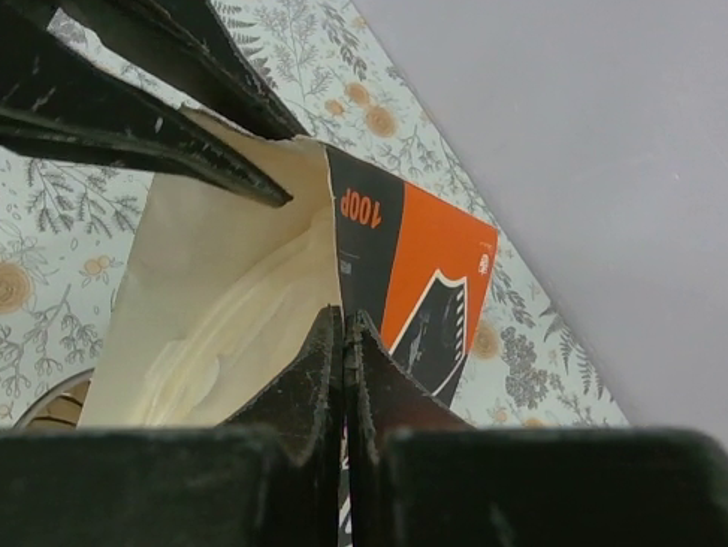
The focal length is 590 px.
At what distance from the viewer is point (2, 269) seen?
17.03 inches

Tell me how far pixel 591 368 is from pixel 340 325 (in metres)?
0.594

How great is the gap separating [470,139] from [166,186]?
1.760 ft

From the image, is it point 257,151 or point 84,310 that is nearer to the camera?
point 257,151

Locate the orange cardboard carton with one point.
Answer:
[425,268]

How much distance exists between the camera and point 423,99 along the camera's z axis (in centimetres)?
68.2

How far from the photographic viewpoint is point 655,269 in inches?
22.34

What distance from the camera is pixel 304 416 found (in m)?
0.083

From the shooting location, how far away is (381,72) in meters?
0.675

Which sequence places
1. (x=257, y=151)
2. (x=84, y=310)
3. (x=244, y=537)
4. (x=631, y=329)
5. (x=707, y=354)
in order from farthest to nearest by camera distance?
(x=631, y=329) → (x=707, y=354) → (x=84, y=310) → (x=257, y=151) → (x=244, y=537)

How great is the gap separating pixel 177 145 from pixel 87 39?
19.13 inches

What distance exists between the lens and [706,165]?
0.492 m

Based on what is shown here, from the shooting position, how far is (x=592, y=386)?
652mm

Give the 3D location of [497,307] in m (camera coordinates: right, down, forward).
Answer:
(0.142, 0.035, 0.630)

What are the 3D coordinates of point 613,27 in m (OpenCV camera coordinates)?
(0.213, -0.210, 0.495)

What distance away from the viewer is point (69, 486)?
32mm

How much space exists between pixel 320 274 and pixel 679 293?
503mm

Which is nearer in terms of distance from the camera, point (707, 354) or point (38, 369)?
point (38, 369)
